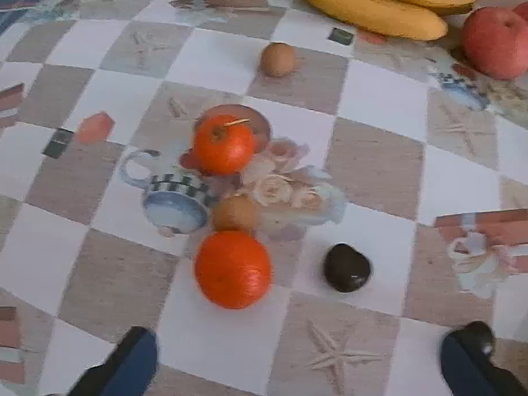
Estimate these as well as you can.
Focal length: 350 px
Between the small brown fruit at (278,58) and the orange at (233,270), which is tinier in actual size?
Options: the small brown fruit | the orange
the small brown fruit
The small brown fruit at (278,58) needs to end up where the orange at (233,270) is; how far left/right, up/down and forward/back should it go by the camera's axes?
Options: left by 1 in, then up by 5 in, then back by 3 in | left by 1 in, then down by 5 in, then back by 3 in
left by 1 in, then down by 5 in, then back by 3 in
